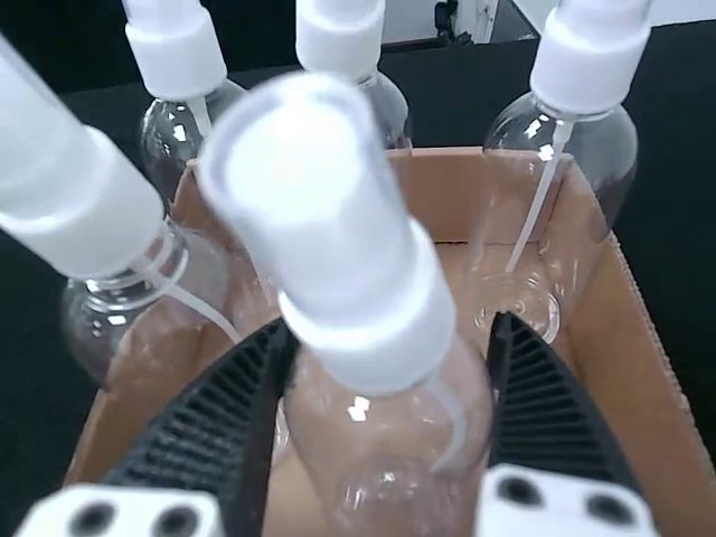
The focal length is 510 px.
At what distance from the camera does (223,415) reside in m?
0.091

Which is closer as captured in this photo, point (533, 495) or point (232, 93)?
point (533, 495)

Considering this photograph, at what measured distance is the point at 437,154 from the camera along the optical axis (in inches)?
8.20

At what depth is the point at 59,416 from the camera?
193mm

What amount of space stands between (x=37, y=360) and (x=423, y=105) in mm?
248

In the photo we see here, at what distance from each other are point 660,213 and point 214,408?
0.237m

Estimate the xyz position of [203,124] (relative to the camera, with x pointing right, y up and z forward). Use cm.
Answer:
(-4.4, 4.1, 15.2)

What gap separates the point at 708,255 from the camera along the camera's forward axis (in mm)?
227

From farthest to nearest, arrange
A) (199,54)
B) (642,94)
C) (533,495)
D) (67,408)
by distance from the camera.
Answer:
(642,94) → (67,408) → (199,54) → (533,495)

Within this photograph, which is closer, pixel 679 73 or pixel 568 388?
pixel 568 388

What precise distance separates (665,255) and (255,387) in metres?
0.209

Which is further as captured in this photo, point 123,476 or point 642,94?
point 642,94

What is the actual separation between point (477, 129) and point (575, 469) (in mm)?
248

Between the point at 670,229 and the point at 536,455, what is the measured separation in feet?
0.650

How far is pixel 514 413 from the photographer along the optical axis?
9.5cm

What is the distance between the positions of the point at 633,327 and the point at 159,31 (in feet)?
0.537

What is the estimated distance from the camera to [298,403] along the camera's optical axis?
0.106 m

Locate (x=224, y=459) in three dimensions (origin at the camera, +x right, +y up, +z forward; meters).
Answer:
(-0.021, -0.032, 0.083)

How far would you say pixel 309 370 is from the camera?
0.341ft

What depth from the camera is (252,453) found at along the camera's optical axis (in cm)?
8.9

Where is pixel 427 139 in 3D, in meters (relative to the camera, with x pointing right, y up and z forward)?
(0.045, 0.073, 0.298)

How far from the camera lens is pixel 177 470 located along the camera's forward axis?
8.1 cm

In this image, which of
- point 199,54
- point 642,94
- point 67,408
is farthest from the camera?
point 642,94
